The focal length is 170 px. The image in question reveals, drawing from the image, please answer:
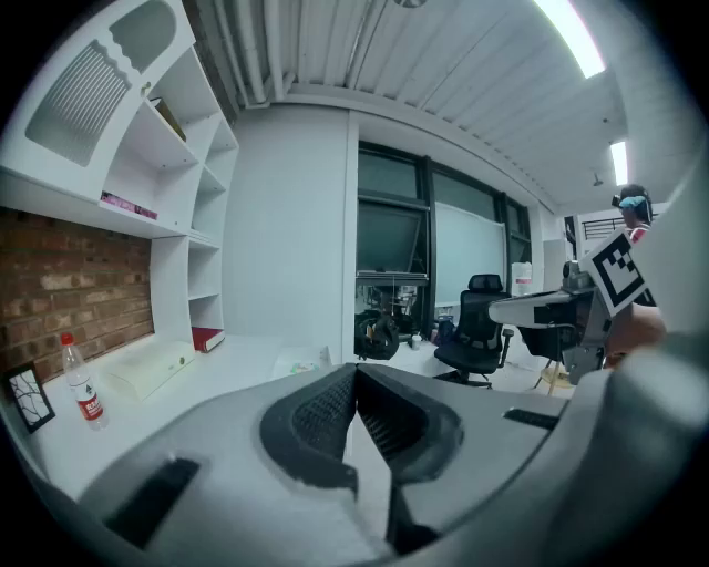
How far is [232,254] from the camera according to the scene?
3.576 feet

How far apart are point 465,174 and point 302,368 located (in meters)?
3.109

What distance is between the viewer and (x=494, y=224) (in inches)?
87.12

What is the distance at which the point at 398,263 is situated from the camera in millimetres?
1892

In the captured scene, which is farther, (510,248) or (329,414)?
(510,248)

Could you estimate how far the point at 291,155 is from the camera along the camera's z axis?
45.16 inches

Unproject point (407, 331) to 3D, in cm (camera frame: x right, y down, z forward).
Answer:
(62.6, 58.8, 191.4)

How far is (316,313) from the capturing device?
1.252 m

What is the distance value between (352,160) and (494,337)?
6.865ft

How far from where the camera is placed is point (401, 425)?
0.064 m

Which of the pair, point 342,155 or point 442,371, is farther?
point 442,371

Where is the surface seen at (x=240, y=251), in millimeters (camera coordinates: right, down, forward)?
(-853, -232, 1106)

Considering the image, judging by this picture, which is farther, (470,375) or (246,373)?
(470,375)

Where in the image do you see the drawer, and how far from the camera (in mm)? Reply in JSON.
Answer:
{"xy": [297, 360], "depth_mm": 855}

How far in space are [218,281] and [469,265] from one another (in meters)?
2.667

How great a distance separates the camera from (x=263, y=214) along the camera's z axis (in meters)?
1.129

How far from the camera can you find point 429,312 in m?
1.801

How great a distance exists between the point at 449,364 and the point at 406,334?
68.9 centimetres
